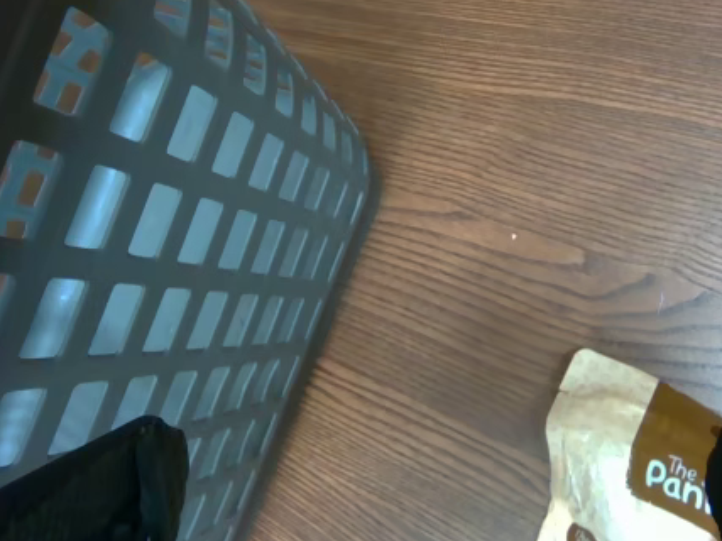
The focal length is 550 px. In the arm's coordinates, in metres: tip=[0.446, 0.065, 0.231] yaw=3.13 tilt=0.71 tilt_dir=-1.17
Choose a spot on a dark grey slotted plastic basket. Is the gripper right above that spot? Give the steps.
Dark grey slotted plastic basket: pixel (141, 186)
Going straight down, the gripper lands at: (564, 389)
Error right in the picture ~ -0.114 m
Error up in the picture ~ 0.069 m
Picture right, in the arm's axes = (cos(yaw), sin(yaw)) = (cos(3.13), sin(3.13)) = (-1.000, 0.012)
Picture up, in the arm's axes = (-sin(yaw), cos(yaw)) = (-0.012, -1.000)
Move = error right * picture right + error up * picture up = -0.114 * (-1.000, 0.012) + 0.069 * (-0.012, -1.000) = (0.113, -0.070) m
New position = tip + move = (0.446, 0.065) + (0.113, -0.070) = (0.559, -0.005) m
Length of the move = sqrt(0.113**2 + (-0.070)**2) = 0.133 m
Lined up (within 0.02 m)? 0.133 >= 0.02, so no
